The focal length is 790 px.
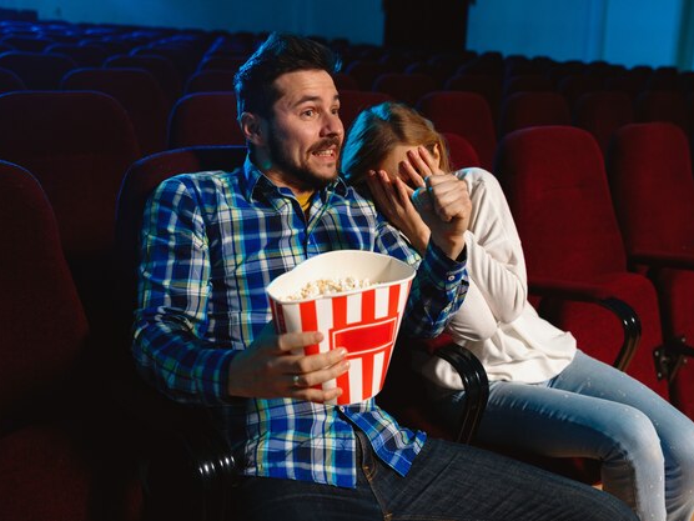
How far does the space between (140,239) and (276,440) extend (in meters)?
0.40

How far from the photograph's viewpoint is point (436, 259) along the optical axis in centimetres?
131

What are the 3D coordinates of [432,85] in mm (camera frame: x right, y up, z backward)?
(495, 1012, -4569)

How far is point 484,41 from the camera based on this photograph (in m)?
12.8

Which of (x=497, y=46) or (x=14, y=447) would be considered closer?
(x=14, y=447)

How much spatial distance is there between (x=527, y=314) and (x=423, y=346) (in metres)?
0.30

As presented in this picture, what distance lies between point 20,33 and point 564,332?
6534 millimetres

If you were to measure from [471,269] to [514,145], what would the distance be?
706mm

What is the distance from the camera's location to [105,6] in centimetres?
1342

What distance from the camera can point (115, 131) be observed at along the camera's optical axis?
2.15 m

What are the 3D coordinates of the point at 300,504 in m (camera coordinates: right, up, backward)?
(-0.07, -0.35, -1.12)

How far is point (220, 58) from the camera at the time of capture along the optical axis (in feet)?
14.5

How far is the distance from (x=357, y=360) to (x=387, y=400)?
70 centimetres

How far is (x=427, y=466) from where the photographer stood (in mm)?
1277

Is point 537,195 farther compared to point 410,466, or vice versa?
point 537,195

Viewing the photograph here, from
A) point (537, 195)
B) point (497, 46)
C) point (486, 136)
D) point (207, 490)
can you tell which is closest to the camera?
point (207, 490)

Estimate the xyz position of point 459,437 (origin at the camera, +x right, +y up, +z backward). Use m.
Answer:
(0.21, -0.33, -1.46)

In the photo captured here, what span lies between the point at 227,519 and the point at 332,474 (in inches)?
6.5

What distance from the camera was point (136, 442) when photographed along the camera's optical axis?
1226 millimetres

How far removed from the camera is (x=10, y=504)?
1.13 m

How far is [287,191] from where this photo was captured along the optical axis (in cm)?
136

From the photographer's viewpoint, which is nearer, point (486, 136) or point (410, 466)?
point (410, 466)

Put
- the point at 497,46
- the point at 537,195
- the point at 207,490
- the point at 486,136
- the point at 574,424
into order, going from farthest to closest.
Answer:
the point at 497,46 → the point at 486,136 → the point at 537,195 → the point at 574,424 → the point at 207,490
